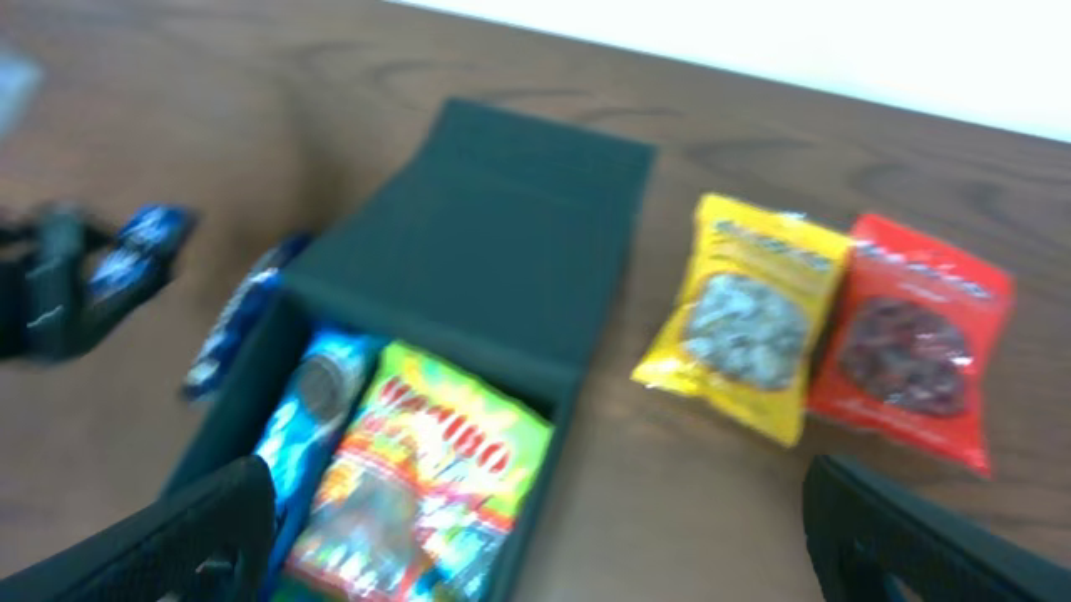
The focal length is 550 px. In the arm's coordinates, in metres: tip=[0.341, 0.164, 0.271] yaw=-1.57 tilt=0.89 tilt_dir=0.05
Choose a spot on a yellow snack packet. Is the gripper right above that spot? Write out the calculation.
Yellow snack packet: at (753, 318)
Where the gripper would land: (553, 546)
Offset right in the picture ≈ 0.139 m
Offset up in the picture ≈ 0.144 m
Picture right, in the arm's axes = (cos(yaw), sin(yaw)) = (cos(-1.57), sin(-1.57)) = (0.001, -1.000)
Picture up, in the arm's axes = (-sin(yaw), cos(yaw)) = (1.000, 0.001)
Move = offset right × picture right + offset up × picture up = 0.139 × (0.001, -1.000) + 0.144 × (1.000, 0.001) = (0.144, -0.139) m
Target = tip + move = (0.341, 0.164) + (0.144, -0.139) = (0.485, 0.025) m
Distance to move = √(0.144² + (-0.139)²) = 0.200 m
Lined up (within 0.02 m)? 0.200 ≥ 0.02, so no
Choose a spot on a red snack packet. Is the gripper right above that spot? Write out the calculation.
Red snack packet: at (912, 341)
Where the gripper would land: (553, 546)
Offset right in the picture ≈ 0.241 m
Offset up in the picture ≈ 0.125 m
Picture right, in the arm's axes = (cos(yaw), sin(yaw)) = (cos(-1.57), sin(-1.57)) = (0.001, -1.000)
Picture up, in the arm's axes = (-sin(yaw), cos(yaw)) = (1.000, 0.001)
Move = offset right × picture right + offset up × picture up = 0.241 × (0.001, -1.000) + 0.125 × (1.000, 0.001) = (0.125, -0.241) m
Target = tip + move = (0.341, 0.164) + (0.125, -0.241) = (0.466, -0.077) m
Distance to move = √(0.125² + (-0.241)²) = 0.271 m
Lined up (within 0.02 m)? 0.271 ≥ 0.02, so no
